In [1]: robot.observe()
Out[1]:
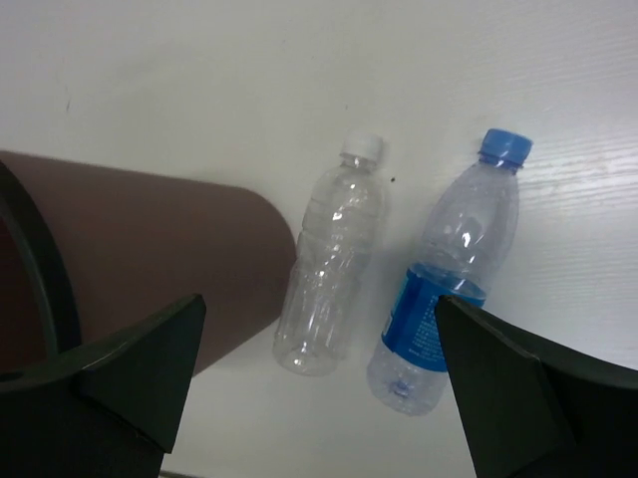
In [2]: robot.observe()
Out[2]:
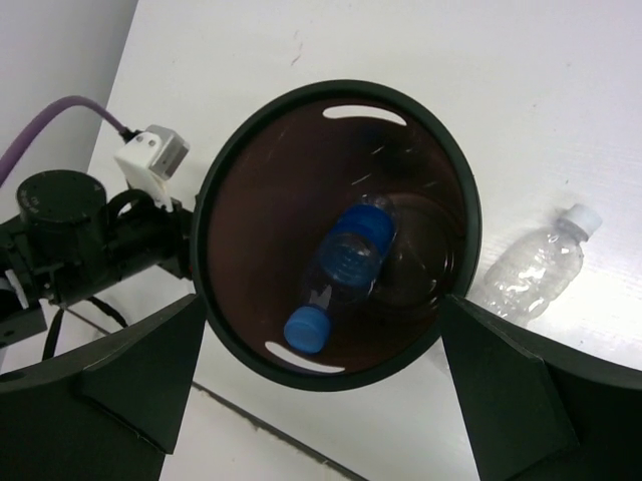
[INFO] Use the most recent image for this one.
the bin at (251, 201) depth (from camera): 313 millimetres
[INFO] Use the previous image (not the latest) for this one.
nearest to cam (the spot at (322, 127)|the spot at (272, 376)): The spot at (322, 127)
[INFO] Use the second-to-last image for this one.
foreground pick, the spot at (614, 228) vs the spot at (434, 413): The spot at (614, 228)
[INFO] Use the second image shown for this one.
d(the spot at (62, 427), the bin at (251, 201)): 254 millimetres
